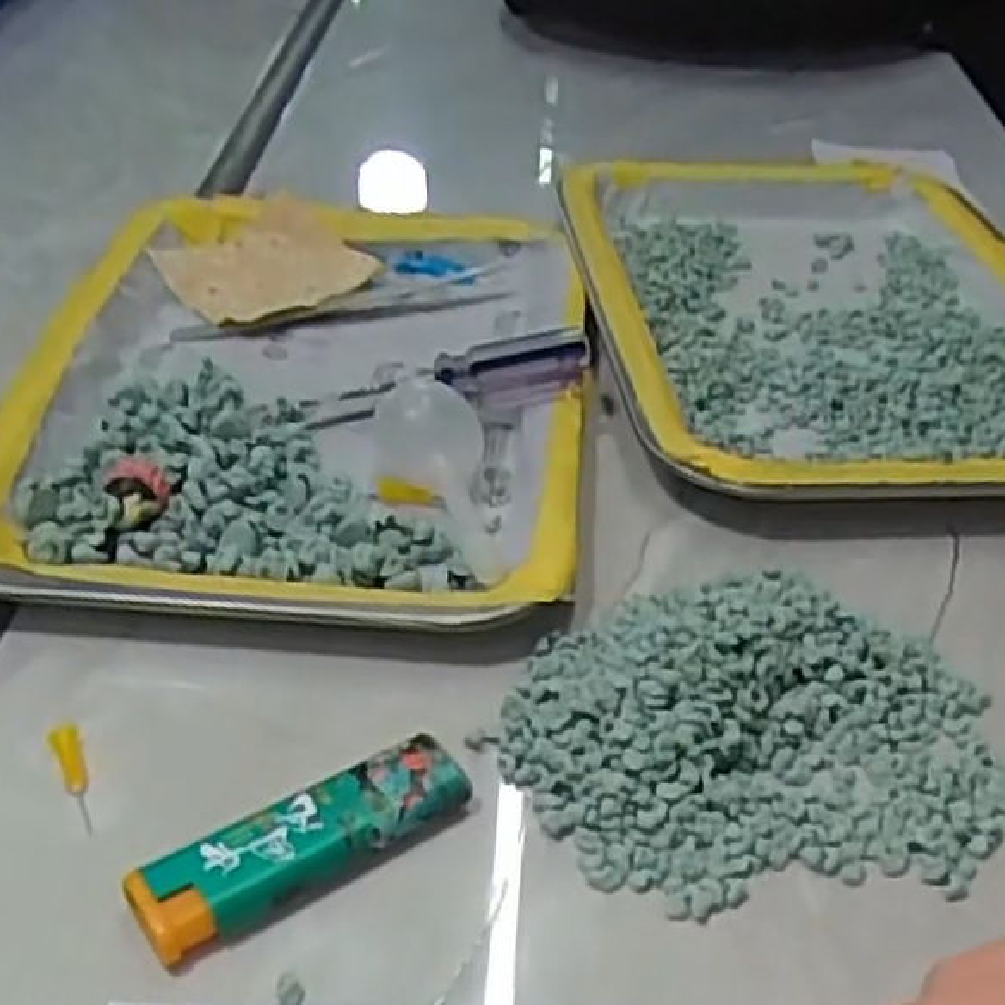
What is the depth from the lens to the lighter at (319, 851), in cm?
29.8
